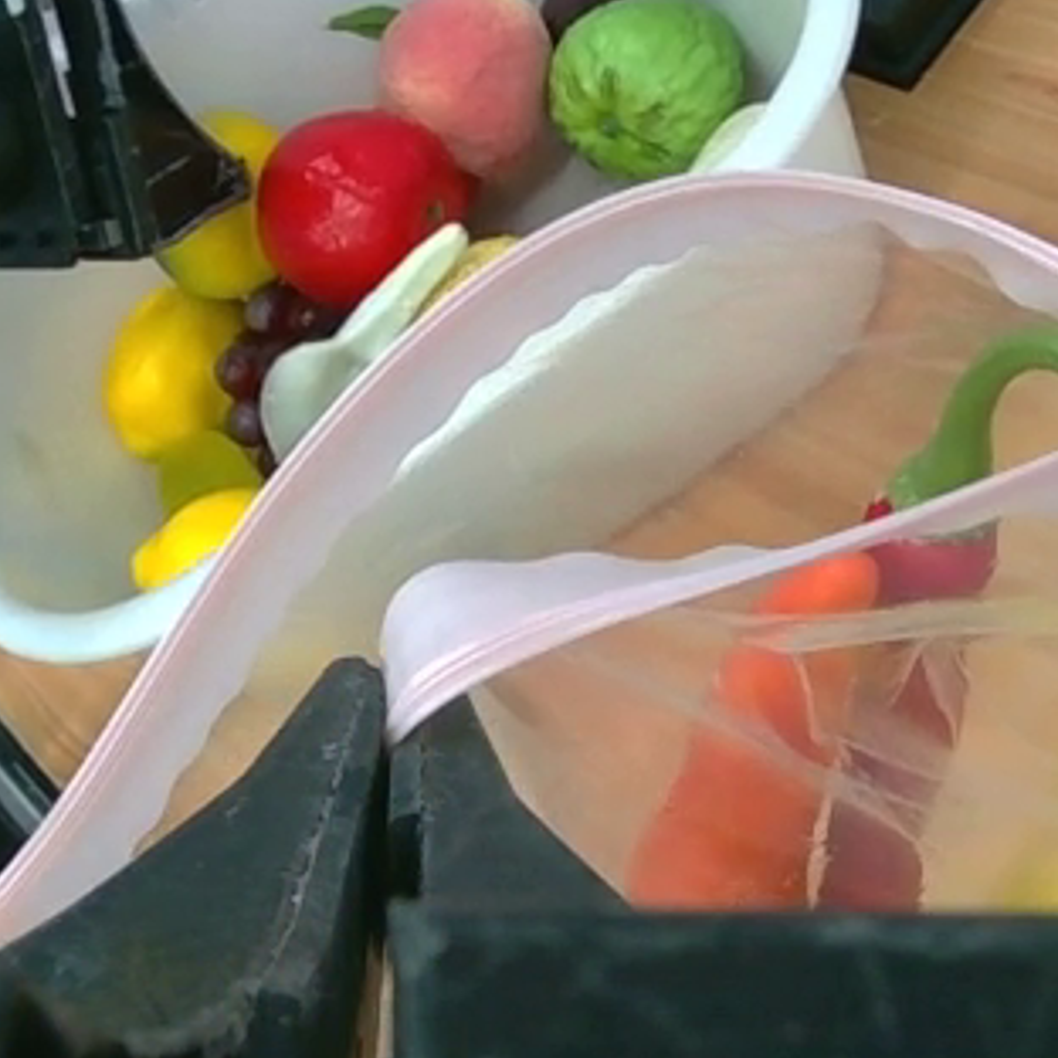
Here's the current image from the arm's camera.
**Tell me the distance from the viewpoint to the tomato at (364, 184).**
54.1 cm

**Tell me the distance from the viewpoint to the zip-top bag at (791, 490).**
50.1 cm

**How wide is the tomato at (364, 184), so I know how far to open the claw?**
7.8 cm

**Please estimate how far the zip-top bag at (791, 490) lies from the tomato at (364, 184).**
19.3 cm

